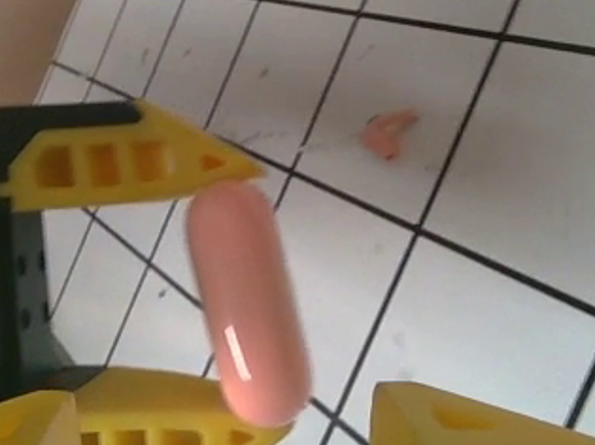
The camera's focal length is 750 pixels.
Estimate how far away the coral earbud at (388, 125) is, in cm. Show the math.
Actual size ≈ 2.6 cm
Opposite edges: (374, 155), (397, 109)
Apparent size = √((397 − 374)² + (155 − 109)²) = 51 px
Distance = focal length × actual size ÷ apparent size = 750 × 2.6 ÷ 51 = 38.2 cm
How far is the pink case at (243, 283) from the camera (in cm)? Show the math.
Actual size ≈ 5.8 cm
Opposite edges: (220, 184), (278, 426)
Apparent size = √((278 − 220)² + (426 − 184)²) = 249 px
Distance = focal length × actual size ÷ apparent size = 750 × 5.8 ÷ 249 = 17.5 cm
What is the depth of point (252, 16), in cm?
51.8
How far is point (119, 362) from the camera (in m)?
0.517
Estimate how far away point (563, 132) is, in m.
0.314
